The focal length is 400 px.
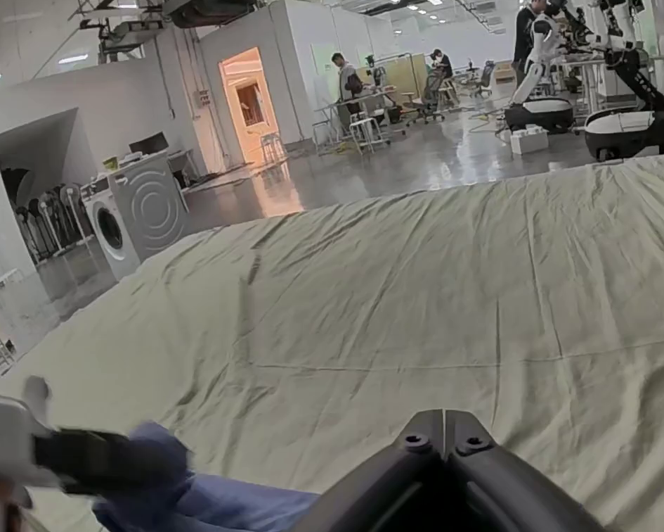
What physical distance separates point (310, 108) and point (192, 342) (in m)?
7.095

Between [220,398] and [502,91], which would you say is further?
[502,91]

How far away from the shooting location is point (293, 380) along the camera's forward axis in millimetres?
531

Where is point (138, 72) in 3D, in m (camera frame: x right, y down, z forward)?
(-4.251, -3.784, 7.190)

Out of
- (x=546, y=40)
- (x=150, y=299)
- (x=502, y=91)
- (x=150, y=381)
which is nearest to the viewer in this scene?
(x=150, y=381)

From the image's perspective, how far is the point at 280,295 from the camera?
793 mm

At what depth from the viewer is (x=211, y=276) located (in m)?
1.026

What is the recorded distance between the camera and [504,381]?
0.396m

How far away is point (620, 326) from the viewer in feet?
1.263

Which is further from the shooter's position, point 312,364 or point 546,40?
point 546,40

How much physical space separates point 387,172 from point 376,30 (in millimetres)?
4607

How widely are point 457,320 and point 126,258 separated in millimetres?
2919

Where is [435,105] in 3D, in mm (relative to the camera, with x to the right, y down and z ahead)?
(1700, -2808, 6400)

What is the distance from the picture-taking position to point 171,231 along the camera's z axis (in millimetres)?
2992

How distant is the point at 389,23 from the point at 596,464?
816.8 centimetres

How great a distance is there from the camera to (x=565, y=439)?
0.300 m

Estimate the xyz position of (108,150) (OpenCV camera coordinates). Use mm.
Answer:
(-4409, -2045, 6869)

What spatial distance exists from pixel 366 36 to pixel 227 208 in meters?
4.743

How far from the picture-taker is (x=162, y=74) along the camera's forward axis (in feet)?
24.478

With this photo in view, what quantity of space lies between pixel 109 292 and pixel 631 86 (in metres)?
3.123

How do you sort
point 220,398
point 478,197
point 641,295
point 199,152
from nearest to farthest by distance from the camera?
point 641,295, point 220,398, point 478,197, point 199,152

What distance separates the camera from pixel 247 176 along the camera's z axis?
21.743 feet

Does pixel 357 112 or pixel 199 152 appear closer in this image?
pixel 357 112
